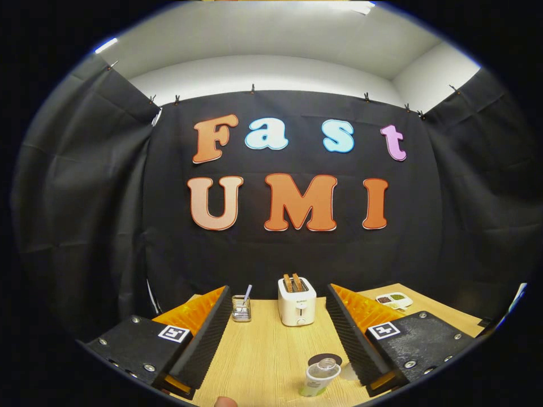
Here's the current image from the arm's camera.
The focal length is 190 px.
the spot at pixel <360, 201> or the table at <263, 344> farther away	The spot at pixel <360, 201>.
farther item, the spot at pixel <414, 290> vs the spot at pixel <414, 128>	The spot at pixel <414, 128>.
the spot at pixel <186, 132> depth value	35.4 inches.
